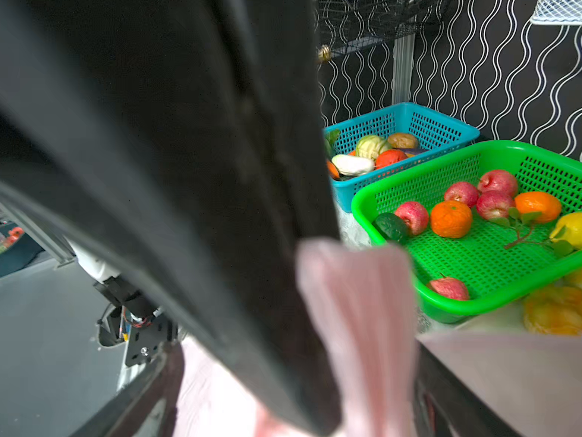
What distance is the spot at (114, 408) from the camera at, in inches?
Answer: Its depth is about 2.6 inches.
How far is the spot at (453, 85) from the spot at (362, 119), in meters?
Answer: approx 0.228 meters
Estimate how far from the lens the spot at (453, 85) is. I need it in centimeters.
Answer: 60.7 centimeters, roughly.
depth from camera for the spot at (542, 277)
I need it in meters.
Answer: Close to 0.291 meters.
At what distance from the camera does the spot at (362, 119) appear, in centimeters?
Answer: 69.7 centimeters.
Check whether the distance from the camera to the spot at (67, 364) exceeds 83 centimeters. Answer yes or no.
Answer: No.
